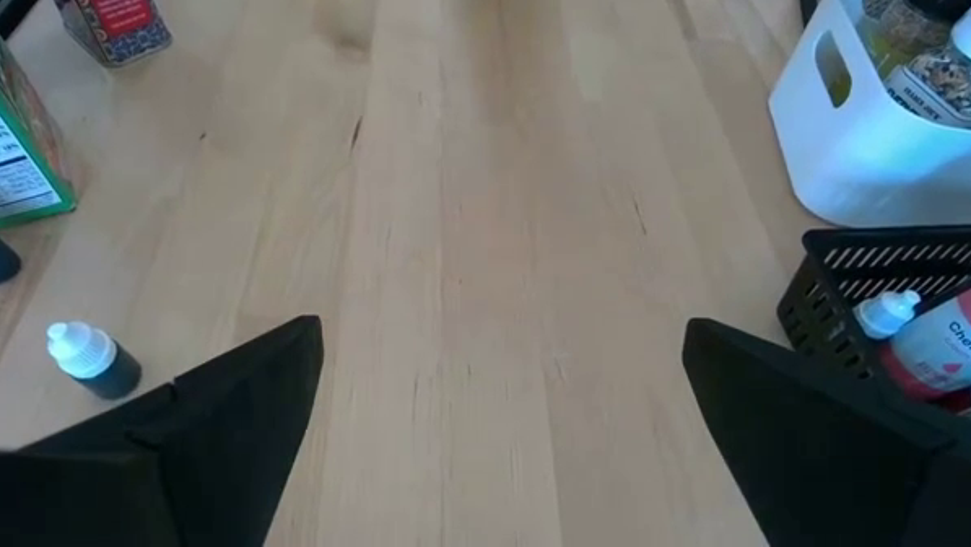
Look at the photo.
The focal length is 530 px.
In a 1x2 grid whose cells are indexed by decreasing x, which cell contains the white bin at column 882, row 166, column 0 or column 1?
Column 0.
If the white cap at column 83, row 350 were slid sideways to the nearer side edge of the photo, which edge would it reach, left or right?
Left.
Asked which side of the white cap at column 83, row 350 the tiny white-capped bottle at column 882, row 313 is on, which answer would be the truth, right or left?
Right.
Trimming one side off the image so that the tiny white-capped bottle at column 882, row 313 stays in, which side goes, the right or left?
Left.
